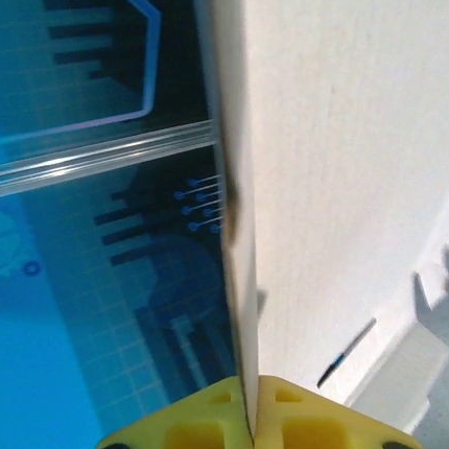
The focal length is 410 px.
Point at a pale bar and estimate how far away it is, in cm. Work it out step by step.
Location: (49, 163)
Edge pixels: (59, 150), (66, 180)
Size in the image = sqrt((66 - 59)**2 + (180 - 150)**2) = 31 px
Real size ~ 5.7 cm
Distance from the camera = focal length * real size / size in the image = 410 * 5.7 / 31 = 75.4 cm
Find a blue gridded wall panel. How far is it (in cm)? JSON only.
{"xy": [7, 359], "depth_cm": 63.5}
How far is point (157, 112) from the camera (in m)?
0.78
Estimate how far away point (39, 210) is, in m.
0.74
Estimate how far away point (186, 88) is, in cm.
75.9
